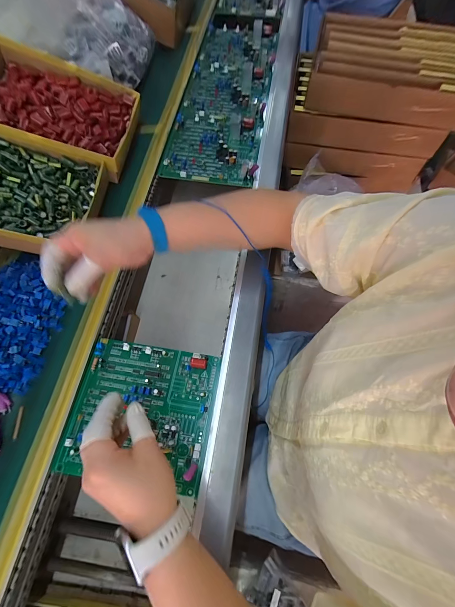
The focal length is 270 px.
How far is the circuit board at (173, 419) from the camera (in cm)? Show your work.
Opposite edges: (73, 402), (208, 429)
True span ≈ 18.6 cm
Span in pixels = √((208 − 73)² + (429 − 402)²) = 138 px
Depth = focal length × true span / span in pixels = 270 × 18.6 / 138 = 36.4 cm
